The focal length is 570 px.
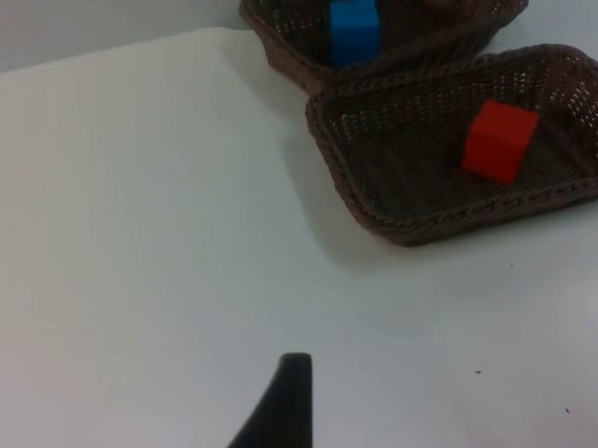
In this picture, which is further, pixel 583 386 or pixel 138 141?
pixel 138 141

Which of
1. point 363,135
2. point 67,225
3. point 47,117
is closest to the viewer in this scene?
point 67,225

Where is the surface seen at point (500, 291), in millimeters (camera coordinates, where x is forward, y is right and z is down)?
(475, 163, 47)

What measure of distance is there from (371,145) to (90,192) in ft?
0.916

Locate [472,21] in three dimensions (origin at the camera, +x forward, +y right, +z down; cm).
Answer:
(61.3, 18.0, -22.6)

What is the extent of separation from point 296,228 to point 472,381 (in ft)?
0.656

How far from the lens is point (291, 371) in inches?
4.13

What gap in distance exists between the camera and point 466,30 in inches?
23.93

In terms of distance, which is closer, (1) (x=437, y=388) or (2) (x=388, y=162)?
(1) (x=437, y=388)

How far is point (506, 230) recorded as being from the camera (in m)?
0.517

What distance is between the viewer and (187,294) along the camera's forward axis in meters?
0.480

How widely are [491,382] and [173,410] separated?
233 mm

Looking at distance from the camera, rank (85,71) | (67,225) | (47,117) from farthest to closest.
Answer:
(85,71), (47,117), (67,225)

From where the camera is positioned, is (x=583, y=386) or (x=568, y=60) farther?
(x=568, y=60)

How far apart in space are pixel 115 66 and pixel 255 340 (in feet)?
1.381

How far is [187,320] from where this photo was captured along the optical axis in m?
0.463

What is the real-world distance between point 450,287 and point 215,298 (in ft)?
0.644

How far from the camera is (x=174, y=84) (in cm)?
67.1

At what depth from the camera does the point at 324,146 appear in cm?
50.2

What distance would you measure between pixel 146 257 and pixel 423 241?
243mm

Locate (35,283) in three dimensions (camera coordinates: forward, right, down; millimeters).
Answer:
(490, -226, 41)

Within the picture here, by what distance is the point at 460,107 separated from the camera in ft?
1.935

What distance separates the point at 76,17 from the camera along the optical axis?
0.677m
